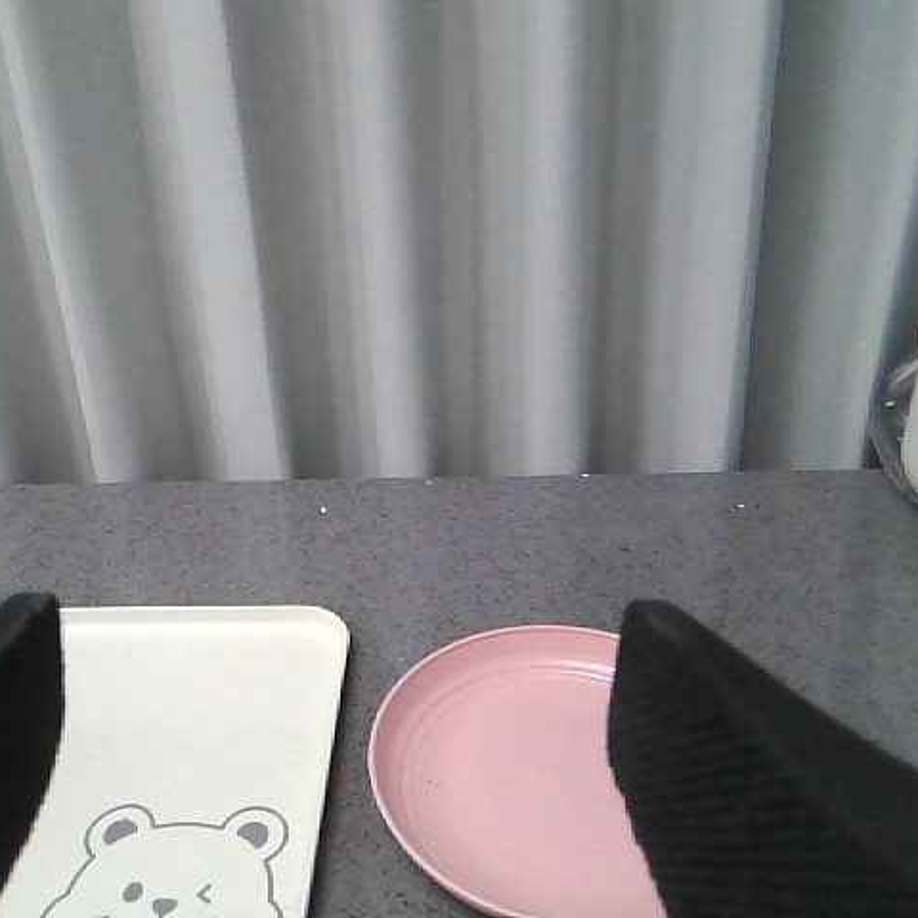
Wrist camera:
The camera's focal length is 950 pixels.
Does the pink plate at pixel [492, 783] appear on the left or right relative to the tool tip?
right
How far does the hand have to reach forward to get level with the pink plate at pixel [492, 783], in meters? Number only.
0.291
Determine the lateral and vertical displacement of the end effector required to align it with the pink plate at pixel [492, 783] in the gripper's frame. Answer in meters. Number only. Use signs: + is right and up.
(0.078, -0.275)
